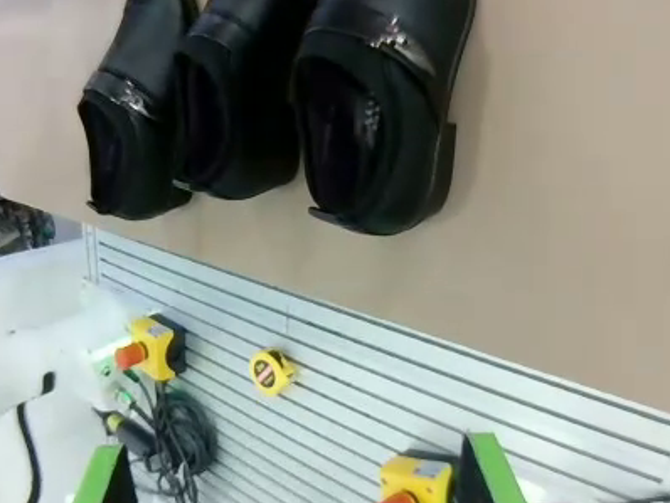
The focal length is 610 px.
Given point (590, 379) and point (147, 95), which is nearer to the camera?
point (590, 379)

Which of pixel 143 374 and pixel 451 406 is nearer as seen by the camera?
pixel 451 406

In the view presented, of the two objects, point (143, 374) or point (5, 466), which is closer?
point (143, 374)

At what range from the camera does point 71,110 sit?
2.415ft

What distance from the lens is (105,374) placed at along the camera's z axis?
949 mm

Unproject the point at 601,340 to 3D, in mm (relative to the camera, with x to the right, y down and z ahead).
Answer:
(177, 57, 375)

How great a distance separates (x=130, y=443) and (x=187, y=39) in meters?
0.857

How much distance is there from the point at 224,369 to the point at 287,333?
159 mm

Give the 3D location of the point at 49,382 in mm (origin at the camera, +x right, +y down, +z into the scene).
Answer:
(-459, 211, 894)

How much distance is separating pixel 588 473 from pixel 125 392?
740mm

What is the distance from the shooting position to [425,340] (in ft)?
2.086

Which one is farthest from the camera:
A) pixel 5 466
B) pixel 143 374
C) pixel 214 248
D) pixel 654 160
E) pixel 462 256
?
pixel 5 466

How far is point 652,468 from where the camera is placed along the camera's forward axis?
490 mm

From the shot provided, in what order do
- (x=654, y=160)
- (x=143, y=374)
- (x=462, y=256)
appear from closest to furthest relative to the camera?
(x=654, y=160) → (x=462, y=256) → (x=143, y=374)

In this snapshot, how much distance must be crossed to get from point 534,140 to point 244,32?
0.703 feet

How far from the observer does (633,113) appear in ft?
1.089

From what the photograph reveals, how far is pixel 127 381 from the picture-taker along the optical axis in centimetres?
96.6

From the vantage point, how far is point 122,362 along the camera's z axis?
0.870 m

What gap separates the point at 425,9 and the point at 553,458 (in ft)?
1.442

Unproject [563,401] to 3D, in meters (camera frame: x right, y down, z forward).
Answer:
(0.220, 0.140, 0.544)

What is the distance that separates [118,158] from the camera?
1.783 feet

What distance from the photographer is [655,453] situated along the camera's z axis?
0.487 metres

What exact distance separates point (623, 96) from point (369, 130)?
0.158 metres
